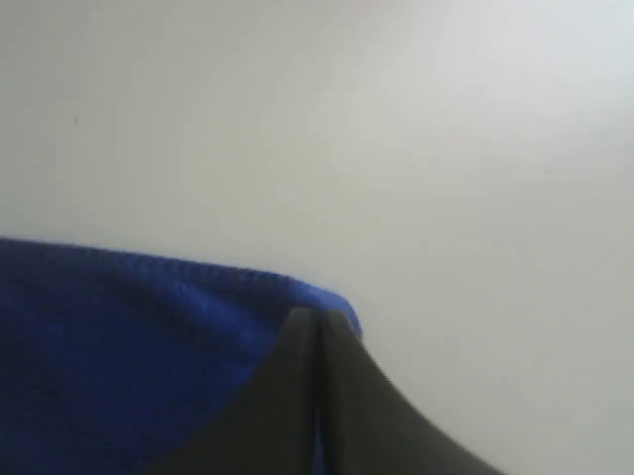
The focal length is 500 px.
Distance of the spot at pixel x=90, y=452 from the lens? 16.2 centimeters
Which is closest to the camera between the spot at pixel x=29, y=72 and the spot at pixel x=556, y=61? the spot at pixel x=29, y=72
Distance of the spot at pixel x=373, y=48 from the lens? 20.1 centimeters
I need to know which is nearer the camera, the spot at pixel x=26, y=383 or the spot at pixel x=357, y=139. the spot at pixel x=26, y=383
